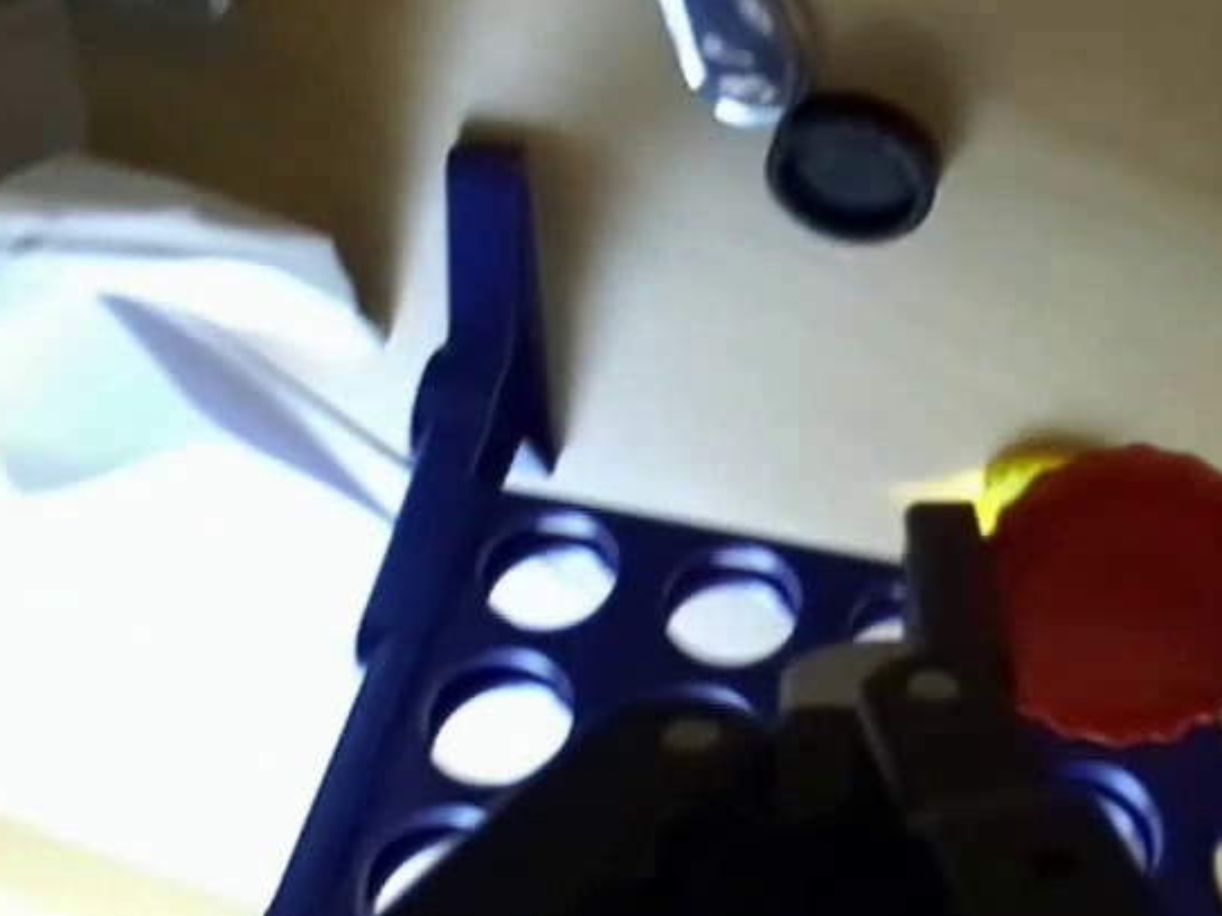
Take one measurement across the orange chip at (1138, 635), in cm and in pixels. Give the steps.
Real span: about 3.1 cm
Edge pixels: (1119, 447), (1150, 741)
Apparent span = sqrt((1150 - 1119)^2 + (741 - 447)^2) = 296 px
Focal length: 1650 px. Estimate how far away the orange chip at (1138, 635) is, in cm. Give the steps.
Distance from the camera = focal length * real span / apparent span = 1650 * 3.1 / 296 = 17.3 cm
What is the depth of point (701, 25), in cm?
28.2
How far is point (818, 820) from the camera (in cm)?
11.8
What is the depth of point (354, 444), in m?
0.407
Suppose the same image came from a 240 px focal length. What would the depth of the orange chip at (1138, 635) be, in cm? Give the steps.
Distance from the camera = focal length * real span / apparent span = 240 * 3.1 / 296 = 2.5 cm
